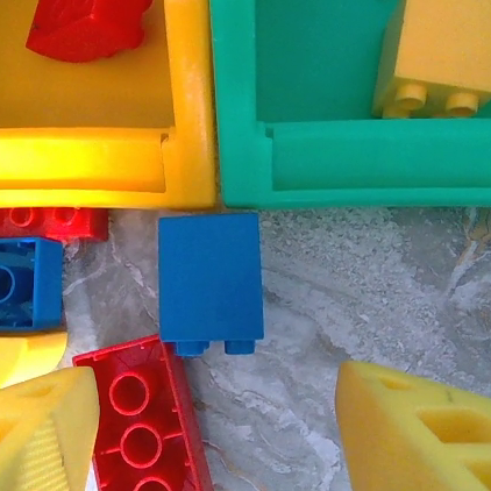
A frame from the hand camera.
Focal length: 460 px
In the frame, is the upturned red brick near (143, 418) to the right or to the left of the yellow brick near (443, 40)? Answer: left
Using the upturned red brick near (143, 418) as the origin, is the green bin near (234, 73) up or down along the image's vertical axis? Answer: up
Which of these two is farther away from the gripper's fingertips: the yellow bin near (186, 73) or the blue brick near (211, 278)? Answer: the yellow bin
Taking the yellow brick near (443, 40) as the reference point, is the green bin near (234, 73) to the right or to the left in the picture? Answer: left
